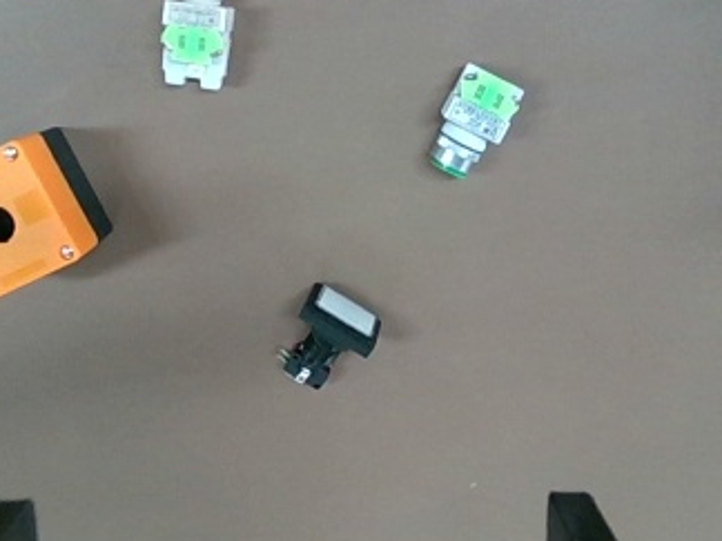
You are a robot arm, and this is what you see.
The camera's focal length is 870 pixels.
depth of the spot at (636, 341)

Roughly 572mm

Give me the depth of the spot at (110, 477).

Roughly 612mm

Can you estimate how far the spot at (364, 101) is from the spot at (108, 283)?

Roughly 207mm

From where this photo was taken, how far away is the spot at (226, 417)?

Roughly 595mm

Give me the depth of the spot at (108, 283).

Roughly 569mm

